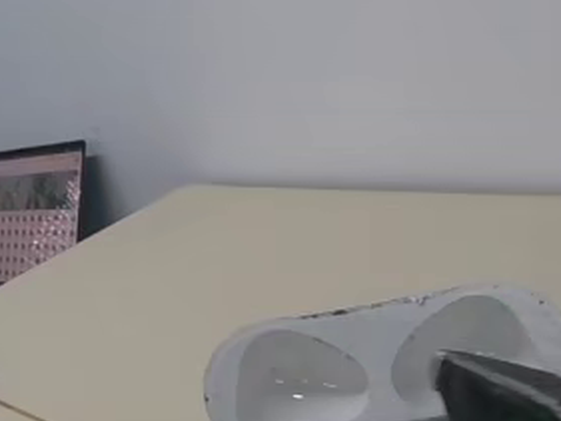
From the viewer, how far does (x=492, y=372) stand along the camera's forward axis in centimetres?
8.9

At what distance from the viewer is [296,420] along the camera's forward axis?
11.0cm

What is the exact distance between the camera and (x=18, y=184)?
1015 mm

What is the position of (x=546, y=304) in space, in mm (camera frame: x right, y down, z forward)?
(35, 13, 110)

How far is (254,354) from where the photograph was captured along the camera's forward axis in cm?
11.4

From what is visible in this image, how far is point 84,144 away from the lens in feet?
3.113

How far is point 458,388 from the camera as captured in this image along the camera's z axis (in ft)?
0.295

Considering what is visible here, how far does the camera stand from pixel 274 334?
0.372 feet

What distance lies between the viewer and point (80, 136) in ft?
3.151

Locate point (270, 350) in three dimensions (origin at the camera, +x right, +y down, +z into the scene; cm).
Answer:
(-0.2, 2.1, 11.4)

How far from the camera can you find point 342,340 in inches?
4.44

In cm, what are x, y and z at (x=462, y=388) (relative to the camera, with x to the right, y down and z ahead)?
(2.0, 2.0, 9.0)
